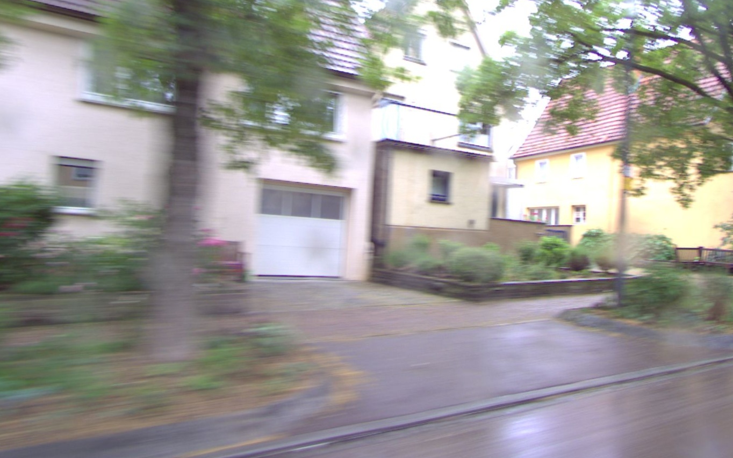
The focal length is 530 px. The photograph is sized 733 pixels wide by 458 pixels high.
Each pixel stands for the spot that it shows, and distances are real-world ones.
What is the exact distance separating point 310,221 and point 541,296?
586 centimetres

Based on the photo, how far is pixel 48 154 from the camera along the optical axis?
10.4m

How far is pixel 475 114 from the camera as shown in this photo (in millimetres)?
12178

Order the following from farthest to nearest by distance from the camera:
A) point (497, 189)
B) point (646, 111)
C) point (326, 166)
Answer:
point (497, 189) → point (646, 111) → point (326, 166)

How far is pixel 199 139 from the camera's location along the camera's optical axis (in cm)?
492

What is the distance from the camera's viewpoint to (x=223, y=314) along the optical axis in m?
7.97

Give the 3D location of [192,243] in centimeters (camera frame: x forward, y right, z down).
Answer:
(490, -160, 13)

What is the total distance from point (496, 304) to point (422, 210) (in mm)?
5451

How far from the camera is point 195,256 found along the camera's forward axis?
492 cm

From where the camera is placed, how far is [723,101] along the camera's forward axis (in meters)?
10.6

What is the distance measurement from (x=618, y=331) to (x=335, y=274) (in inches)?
301

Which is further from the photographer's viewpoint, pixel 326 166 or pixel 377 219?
pixel 377 219

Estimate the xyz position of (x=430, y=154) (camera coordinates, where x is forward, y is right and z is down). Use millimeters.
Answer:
(14826, 1807, -2023)

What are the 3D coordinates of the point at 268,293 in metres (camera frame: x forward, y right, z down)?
(9.87, -1.81, 1.16)

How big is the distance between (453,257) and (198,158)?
722 centimetres

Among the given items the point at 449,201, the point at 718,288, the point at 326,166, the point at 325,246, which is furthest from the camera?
the point at 449,201

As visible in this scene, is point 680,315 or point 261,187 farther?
point 261,187

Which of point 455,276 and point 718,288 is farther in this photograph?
point 455,276

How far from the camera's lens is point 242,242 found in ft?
40.6

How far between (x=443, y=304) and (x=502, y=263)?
8.13ft

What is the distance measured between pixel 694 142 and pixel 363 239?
312 inches

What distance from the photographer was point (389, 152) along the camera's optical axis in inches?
559

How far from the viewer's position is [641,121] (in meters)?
12.3
